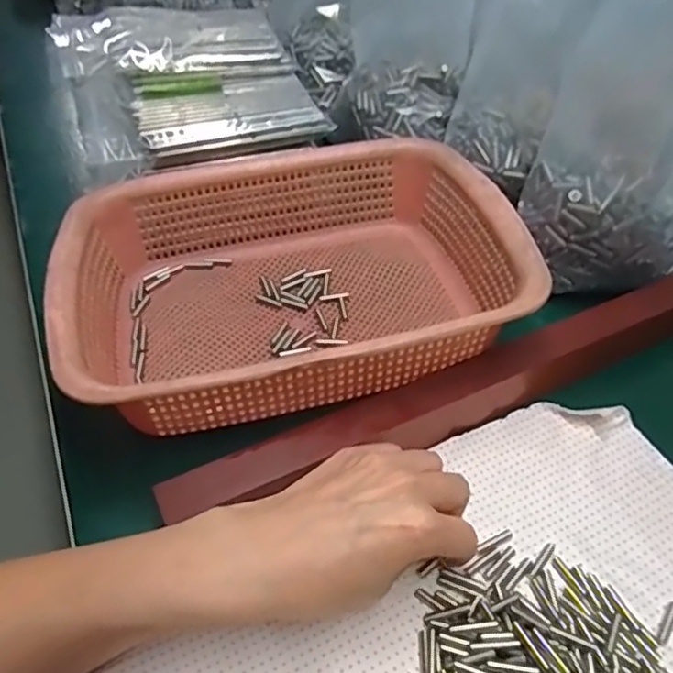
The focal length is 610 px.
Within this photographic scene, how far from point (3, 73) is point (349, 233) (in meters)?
0.540

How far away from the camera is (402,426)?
34.5cm

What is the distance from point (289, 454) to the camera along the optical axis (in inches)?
13.21

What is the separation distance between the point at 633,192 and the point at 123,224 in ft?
1.211

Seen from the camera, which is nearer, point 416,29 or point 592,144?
point 592,144

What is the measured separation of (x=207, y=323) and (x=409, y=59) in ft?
0.994

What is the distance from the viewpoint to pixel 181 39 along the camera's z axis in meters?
0.507

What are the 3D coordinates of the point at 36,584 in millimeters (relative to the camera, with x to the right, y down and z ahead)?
(-127, 105, 260)

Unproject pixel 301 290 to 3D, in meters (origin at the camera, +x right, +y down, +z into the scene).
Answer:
(-0.028, -0.036, 0.480)

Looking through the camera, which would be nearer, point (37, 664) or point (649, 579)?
point (37, 664)

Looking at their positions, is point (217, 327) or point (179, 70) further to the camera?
point (179, 70)

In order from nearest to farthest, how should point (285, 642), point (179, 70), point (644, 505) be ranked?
point (285, 642), point (644, 505), point (179, 70)

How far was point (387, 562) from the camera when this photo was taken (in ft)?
0.859

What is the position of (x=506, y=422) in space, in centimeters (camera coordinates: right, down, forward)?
(11.0, 5.5, 39.5)

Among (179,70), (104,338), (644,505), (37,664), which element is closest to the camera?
(37,664)

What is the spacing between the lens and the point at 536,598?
12.18 inches

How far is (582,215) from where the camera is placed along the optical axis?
0.423 m

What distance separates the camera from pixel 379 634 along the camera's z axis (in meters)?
0.301

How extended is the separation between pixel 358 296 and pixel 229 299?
100 mm

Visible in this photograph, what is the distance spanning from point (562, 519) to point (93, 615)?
24.7cm

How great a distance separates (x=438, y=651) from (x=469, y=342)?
17.2 centimetres

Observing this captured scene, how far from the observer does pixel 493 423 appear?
39.4 centimetres

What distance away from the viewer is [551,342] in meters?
0.399
